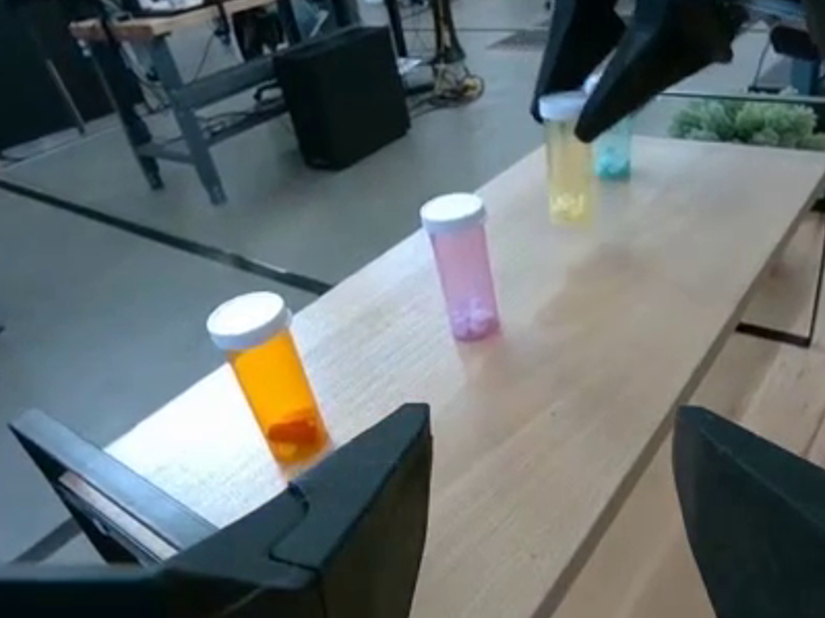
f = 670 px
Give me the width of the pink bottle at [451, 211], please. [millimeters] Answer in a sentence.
The true width of the pink bottle at [451, 211] is 22 mm.
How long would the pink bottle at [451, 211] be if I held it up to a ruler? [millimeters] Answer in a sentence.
Judging from the image, the pink bottle at [451, 211] is about 65 mm long.
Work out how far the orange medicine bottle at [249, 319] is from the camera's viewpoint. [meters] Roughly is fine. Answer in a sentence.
The orange medicine bottle at [249, 319] lies at roughly 0.22 m from the camera.
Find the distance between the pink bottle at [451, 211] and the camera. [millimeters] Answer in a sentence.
The range from the camera to the pink bottle at [451, 211] is 271 mm.
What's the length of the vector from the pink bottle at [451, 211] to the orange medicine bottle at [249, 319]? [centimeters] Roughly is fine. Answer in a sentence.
The orange medicine bottle at [249, 319] lies at a distance from the pink bottle at [451, 211] of about 9 cm.
